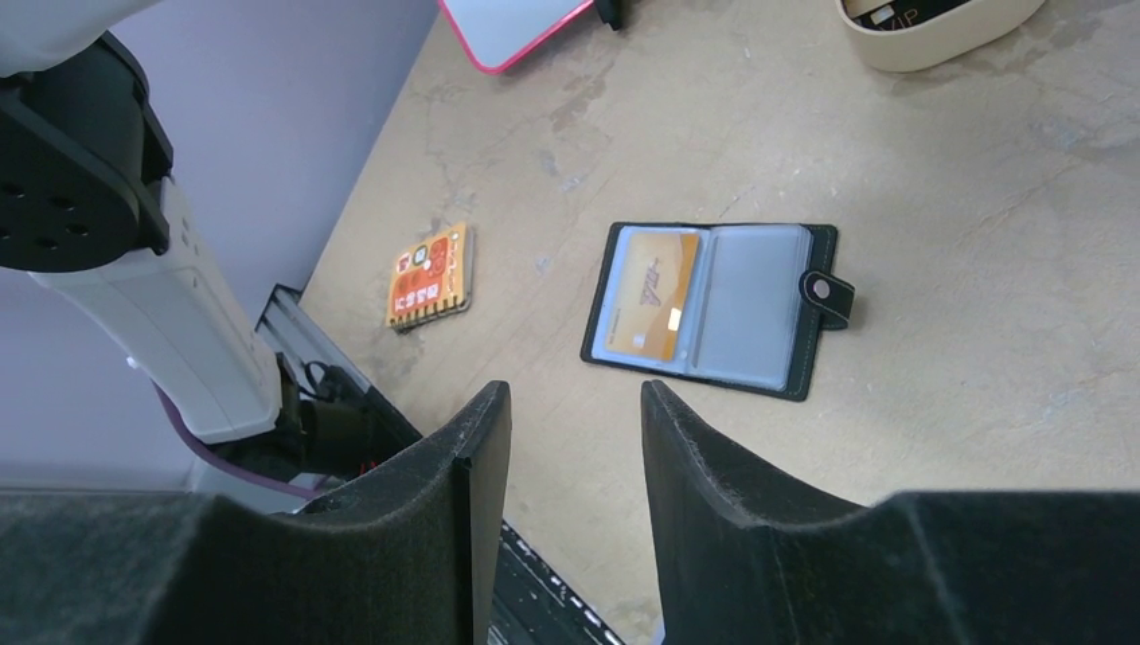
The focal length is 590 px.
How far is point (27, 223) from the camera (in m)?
0.220
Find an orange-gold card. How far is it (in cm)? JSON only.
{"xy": [655, 278], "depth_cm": 39.1}
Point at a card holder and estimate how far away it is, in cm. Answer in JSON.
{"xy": [722, 332], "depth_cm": 35.3}
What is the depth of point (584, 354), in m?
0.417
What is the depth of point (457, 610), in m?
0.083
